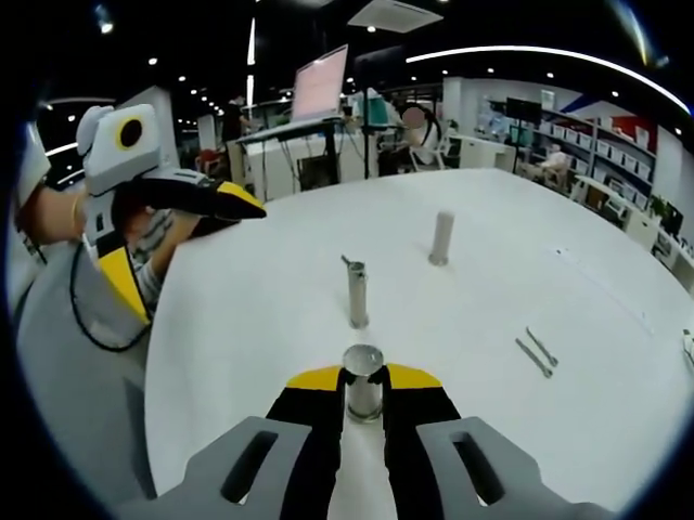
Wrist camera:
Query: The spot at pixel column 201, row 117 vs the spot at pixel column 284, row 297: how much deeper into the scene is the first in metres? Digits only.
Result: 3.2
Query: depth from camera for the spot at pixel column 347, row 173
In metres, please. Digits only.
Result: 2.0
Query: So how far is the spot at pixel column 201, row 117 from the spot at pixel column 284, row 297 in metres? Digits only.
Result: 5.7
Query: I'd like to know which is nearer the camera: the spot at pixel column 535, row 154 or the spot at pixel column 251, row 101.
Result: spot at pixel column 535, row 154
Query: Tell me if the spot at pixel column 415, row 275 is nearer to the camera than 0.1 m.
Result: No
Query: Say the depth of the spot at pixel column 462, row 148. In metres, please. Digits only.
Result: 2.8
